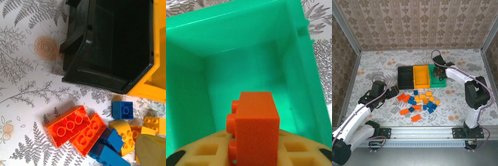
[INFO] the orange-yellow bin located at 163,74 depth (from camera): 30 cm
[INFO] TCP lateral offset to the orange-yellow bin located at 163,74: Right by 21 cm
